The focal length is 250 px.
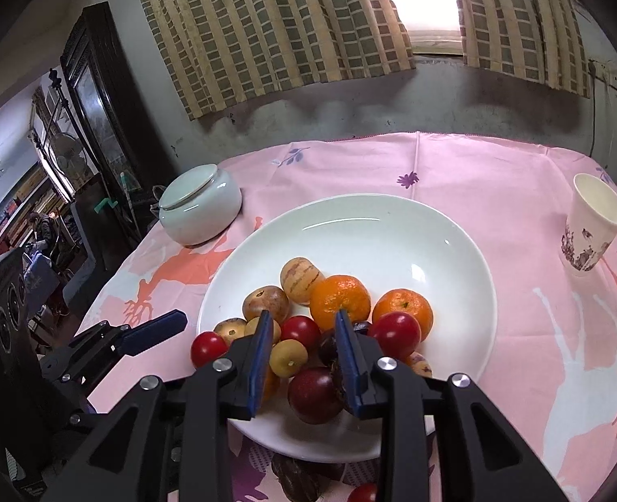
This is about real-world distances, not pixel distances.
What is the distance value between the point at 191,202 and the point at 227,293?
5.99 inches

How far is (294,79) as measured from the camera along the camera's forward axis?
2.091 feet

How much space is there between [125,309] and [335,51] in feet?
2.431

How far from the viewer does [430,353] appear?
158mm

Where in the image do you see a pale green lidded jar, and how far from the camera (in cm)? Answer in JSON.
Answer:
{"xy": [201, 204], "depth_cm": 31.7}

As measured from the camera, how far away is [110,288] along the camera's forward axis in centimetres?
33.8

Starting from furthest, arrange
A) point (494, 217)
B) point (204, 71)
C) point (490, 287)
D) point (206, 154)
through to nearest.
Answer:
point (206, 154), point (204, 71), point (494, 217), point (490, 287)

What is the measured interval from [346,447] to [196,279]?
25.9 centimetres

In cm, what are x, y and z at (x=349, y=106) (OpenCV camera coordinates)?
(14.7, -50.9, 76.5)

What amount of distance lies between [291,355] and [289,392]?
2.5 centimetres

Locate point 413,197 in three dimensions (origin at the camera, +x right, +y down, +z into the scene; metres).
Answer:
(0.124, -0.063, 0.272)

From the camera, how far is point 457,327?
0.160 m

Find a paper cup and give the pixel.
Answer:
(594, 225)

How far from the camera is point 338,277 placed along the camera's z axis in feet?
0.595

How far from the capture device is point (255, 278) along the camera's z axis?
259mm

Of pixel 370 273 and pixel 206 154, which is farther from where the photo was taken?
pixel 206 154

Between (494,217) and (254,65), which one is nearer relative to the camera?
(494,217)

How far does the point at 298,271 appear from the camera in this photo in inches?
7.88

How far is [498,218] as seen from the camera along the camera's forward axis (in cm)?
21.5

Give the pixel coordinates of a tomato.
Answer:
(361, 500)

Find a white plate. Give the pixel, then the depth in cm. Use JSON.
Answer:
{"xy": [450, 249], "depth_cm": 19.6}
